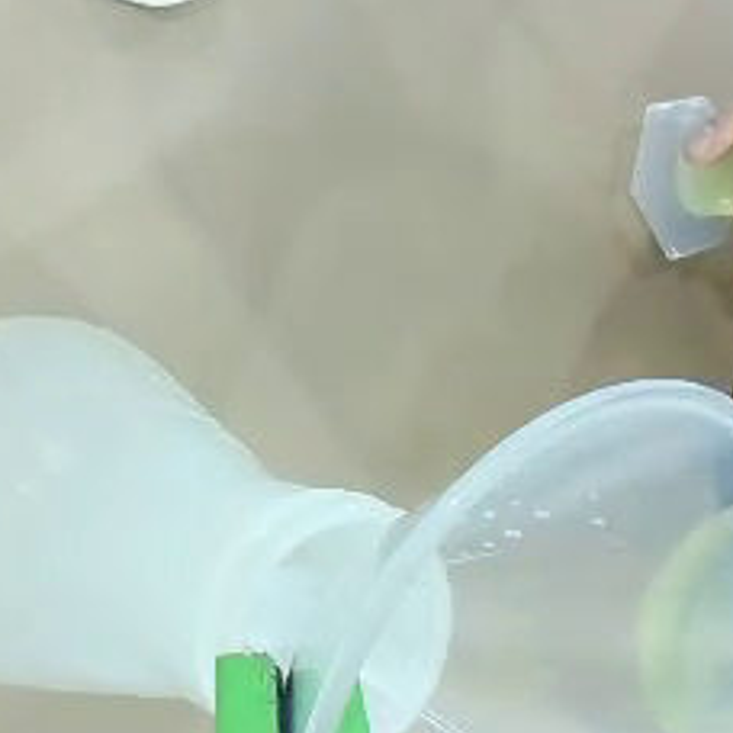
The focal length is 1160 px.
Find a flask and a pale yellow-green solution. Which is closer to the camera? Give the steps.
Flask: at (56, 541), depth ≈ 33.5 cm
Pale yellow-green solution: at (702, 625), depth ≈ 16.4 cm
Comparison: 16.4 < 33.5
Closer: pale yellow-green solution
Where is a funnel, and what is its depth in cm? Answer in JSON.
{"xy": [612, 589], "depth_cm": 16.7}
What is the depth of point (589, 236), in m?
0.438
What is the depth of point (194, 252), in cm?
35.4
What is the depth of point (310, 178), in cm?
37.2
